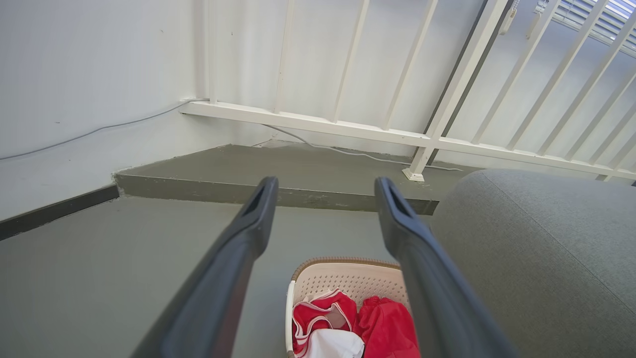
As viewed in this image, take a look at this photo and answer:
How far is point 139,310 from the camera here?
1.483 ft

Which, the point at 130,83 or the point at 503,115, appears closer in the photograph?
the point at 130,83

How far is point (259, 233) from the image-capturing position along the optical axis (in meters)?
0.088

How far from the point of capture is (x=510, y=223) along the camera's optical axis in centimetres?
47.2

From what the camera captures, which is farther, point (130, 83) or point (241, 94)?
point (241, 94)

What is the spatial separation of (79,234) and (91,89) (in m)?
0.339

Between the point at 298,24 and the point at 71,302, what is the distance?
94.8 cm

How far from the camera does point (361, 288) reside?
53.2 cm

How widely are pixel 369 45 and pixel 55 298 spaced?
110.2cm

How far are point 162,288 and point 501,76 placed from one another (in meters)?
1.240

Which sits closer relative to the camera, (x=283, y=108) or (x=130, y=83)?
(x=130, y=83)

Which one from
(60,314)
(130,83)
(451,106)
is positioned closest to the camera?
(60,314)

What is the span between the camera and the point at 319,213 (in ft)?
2.586

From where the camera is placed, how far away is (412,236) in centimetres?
7.4

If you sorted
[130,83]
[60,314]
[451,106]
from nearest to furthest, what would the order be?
[60,314]
[130,83]
[451,106]

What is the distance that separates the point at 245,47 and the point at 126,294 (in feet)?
2.354

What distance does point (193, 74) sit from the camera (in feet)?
2.195

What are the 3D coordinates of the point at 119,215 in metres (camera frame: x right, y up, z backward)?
(-0.518, -0.116, -0.621)

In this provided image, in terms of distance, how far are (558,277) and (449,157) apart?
835 mm

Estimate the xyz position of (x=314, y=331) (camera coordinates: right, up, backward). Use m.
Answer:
(-0.005, -0.303, -0.449)

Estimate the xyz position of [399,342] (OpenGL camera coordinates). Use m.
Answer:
(0.143, -0.298, -0.410)

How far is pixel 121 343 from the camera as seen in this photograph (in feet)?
1.316

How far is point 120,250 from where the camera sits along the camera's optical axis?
542mm
